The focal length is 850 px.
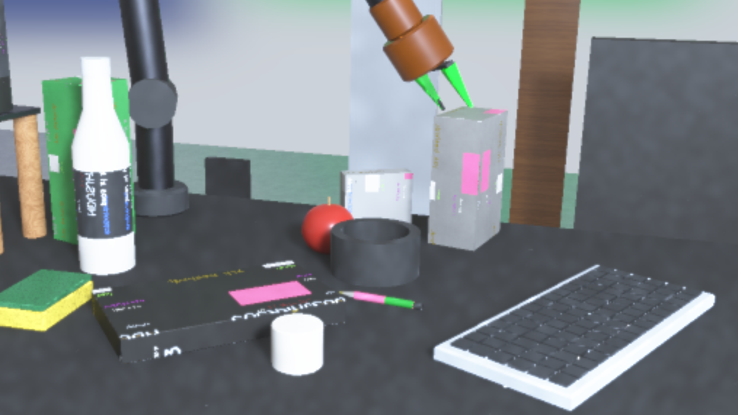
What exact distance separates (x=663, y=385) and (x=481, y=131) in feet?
1.263

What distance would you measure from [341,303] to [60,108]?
42.7 cm

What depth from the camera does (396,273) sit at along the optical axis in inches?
35.67

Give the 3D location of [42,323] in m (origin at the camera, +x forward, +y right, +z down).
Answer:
(0.767, -0.299, 0.107)

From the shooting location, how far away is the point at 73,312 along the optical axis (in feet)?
2.677

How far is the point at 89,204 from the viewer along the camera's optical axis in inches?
35.37

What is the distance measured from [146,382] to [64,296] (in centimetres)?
16.8

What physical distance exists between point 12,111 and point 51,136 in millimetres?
51

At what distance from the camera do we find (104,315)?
761mm

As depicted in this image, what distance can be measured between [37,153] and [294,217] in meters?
0.339

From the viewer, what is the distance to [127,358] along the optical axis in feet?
2.337

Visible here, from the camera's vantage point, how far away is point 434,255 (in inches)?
39.80

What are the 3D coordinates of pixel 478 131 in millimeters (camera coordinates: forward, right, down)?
(991, 127, -88)

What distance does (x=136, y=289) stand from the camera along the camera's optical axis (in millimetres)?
816

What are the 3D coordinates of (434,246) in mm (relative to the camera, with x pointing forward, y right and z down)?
(1043, 80, 48)

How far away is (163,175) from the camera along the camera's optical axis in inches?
44.70

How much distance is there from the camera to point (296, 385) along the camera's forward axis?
27.01 inches

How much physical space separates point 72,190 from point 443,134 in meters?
0.446
